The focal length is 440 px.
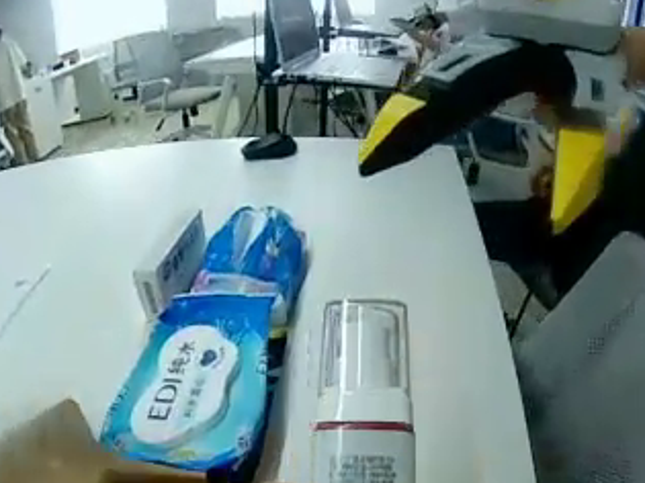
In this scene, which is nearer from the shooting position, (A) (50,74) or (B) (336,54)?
(B) (336,54)

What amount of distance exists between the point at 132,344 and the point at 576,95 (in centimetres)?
40.8

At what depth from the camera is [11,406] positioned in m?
0.32

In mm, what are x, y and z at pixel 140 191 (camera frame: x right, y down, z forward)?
(-305, -95, 681)

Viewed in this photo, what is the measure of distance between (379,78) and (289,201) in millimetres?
446

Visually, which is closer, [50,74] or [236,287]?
[236,287]

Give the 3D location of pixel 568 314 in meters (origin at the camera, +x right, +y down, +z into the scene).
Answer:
(0.211, 0.055, 0.325)

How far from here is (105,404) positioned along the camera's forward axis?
1.063 feet

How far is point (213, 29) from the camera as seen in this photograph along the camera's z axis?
3.87 meters

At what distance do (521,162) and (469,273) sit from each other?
1.46 m

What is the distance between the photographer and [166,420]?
0.27 metres

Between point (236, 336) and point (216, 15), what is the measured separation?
14.786ft

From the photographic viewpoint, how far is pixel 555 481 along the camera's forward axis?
0.27m

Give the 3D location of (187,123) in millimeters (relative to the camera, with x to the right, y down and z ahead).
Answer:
(-975, -881, 2959)

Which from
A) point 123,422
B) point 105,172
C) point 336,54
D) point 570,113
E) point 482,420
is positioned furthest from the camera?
point 336,54

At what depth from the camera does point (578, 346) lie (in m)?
0.30

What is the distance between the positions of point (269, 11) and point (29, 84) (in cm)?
315.7

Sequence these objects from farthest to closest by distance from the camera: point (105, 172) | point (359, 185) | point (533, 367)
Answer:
point (105, 172)
point (359, 185)
point (533, 367)

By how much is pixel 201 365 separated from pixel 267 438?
74 millimetres

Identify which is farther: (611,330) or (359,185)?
(359,185)

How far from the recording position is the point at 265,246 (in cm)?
41.2

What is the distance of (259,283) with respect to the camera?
1.261 ft

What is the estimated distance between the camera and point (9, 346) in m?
0.39
